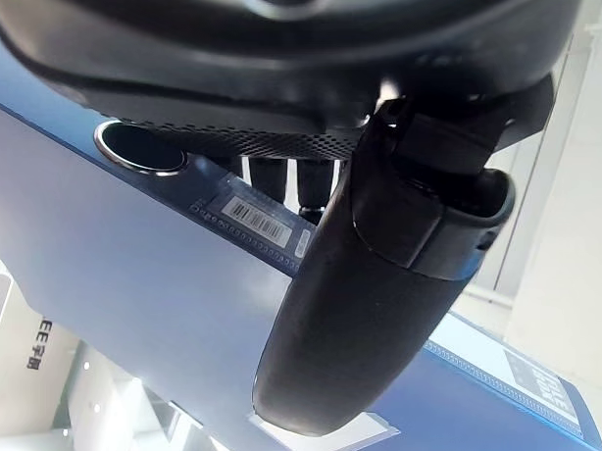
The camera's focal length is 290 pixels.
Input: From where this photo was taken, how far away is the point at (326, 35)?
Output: approx. 4.4 centimetres
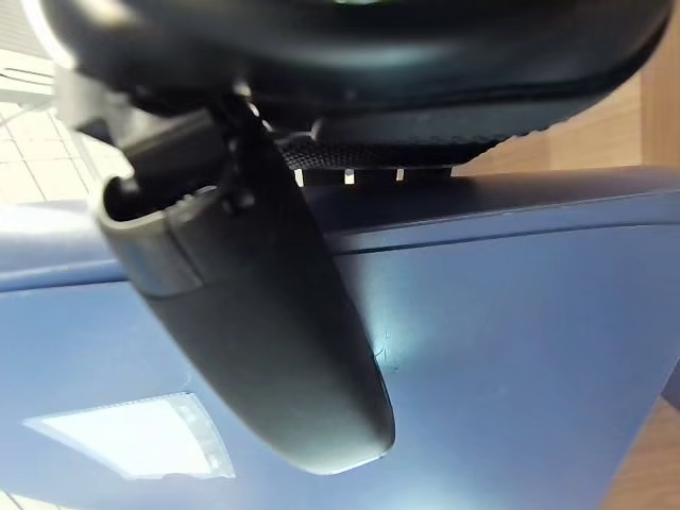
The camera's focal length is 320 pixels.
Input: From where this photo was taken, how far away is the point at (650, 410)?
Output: approx. 12.1 centimetres
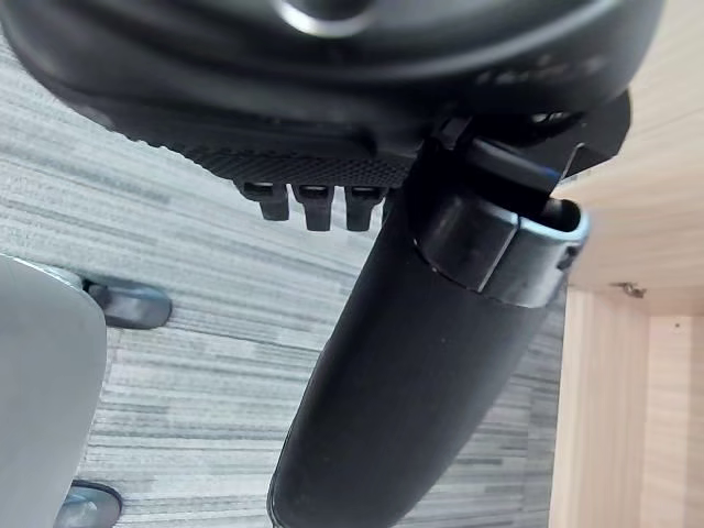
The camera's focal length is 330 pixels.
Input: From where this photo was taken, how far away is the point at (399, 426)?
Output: approx. 5.9 centimetres
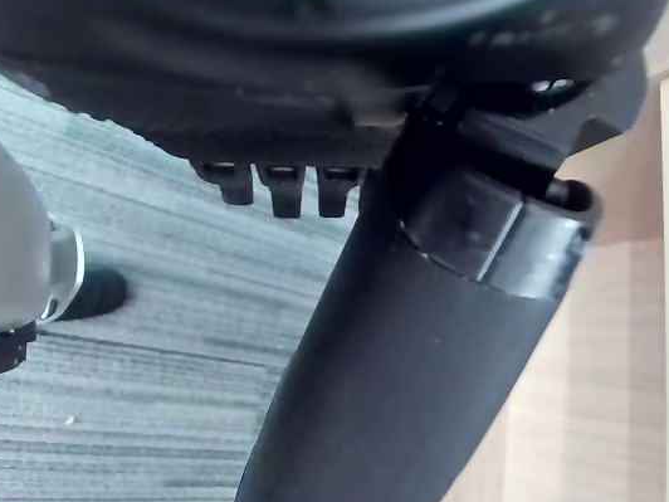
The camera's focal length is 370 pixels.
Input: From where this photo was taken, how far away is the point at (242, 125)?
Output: approx. 6.5 centimetres
